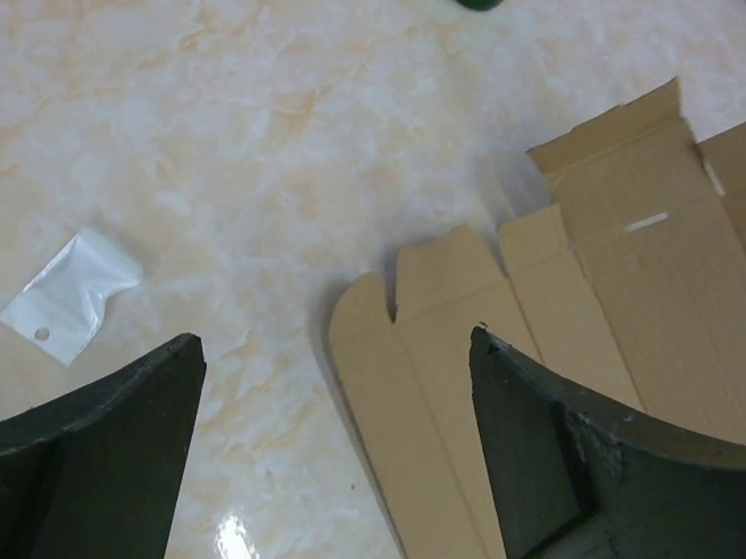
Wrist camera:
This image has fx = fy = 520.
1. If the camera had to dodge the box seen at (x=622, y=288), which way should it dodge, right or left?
left
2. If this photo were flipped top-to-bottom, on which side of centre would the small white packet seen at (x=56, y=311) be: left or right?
left
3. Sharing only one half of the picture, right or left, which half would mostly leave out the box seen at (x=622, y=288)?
left
